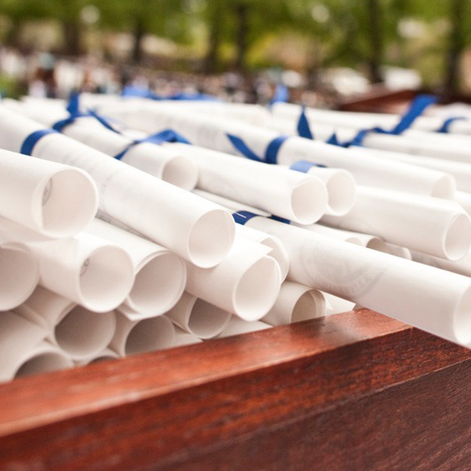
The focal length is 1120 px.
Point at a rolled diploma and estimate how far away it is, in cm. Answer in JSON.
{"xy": [297, 151], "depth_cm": 71.2}
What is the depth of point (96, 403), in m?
0.455
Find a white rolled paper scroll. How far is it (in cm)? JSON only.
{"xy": [112, 180], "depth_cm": 57.1}
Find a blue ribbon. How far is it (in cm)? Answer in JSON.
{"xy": [155, 141], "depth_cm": 71.6}
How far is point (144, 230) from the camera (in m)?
0.543
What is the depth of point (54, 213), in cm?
51.6
